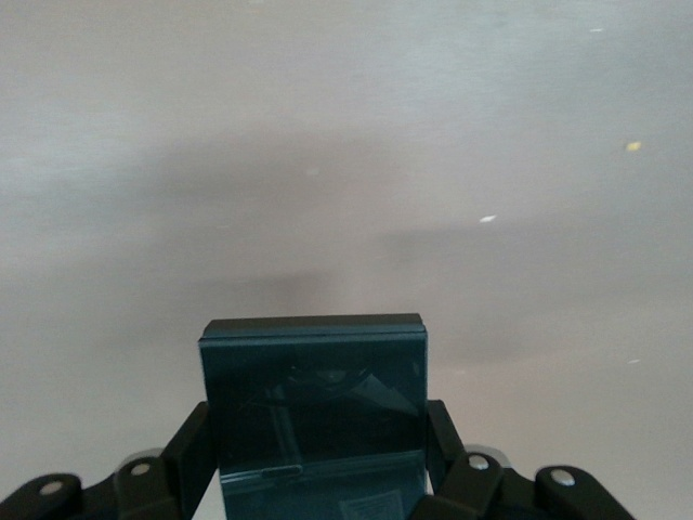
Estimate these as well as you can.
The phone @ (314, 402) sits 133 mm from the camera.
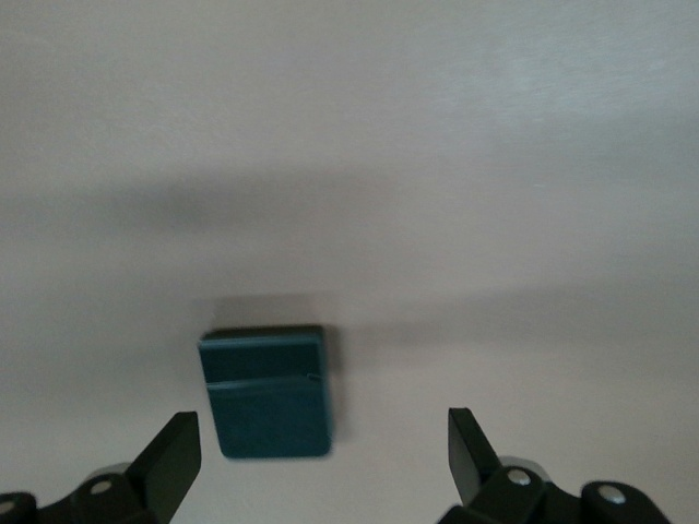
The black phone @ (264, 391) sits 241 mm from the camera.
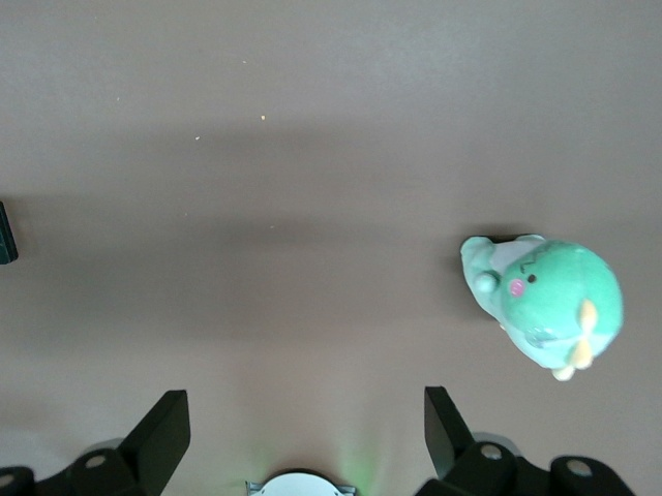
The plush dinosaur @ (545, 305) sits 353 mm from the camera.
